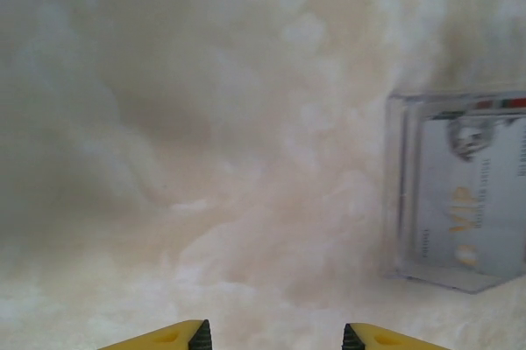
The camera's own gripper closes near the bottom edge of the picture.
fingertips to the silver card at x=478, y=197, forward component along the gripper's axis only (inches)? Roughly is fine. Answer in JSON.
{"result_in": 4}
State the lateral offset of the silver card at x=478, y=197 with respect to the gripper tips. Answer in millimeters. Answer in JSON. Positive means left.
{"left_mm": -108}
